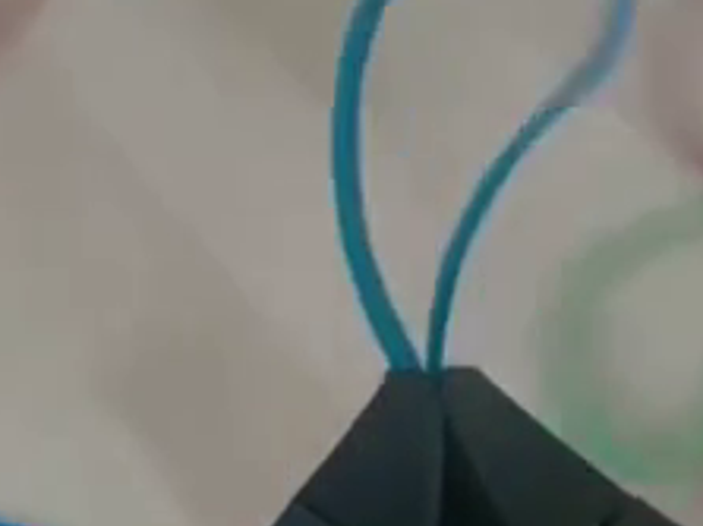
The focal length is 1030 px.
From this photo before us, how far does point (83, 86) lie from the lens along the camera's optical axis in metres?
0.28

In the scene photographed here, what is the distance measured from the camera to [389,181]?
0.834ft

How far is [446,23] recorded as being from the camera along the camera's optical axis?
260 mm

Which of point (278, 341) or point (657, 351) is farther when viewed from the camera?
point (278, 341)

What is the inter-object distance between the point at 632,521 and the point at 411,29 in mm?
205

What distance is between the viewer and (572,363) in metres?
0.23

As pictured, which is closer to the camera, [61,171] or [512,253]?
[512,253]

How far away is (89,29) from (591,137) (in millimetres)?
142

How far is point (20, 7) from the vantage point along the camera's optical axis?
0.29 meters

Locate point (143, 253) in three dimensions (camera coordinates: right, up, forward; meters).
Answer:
(-0.055, 0.002, 0.266)

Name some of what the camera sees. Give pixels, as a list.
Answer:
- blue rubber band [477,80]

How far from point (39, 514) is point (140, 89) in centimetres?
11.5

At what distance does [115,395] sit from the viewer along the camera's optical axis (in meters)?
0.26

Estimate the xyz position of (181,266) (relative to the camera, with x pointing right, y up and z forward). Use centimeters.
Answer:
(-4.4, -0.1, 26.3)

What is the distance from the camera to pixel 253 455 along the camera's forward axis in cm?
24.7

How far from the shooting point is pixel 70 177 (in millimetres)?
277

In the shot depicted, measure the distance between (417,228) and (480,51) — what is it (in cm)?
4.7

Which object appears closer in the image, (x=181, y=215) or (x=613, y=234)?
(x=613, y=234)
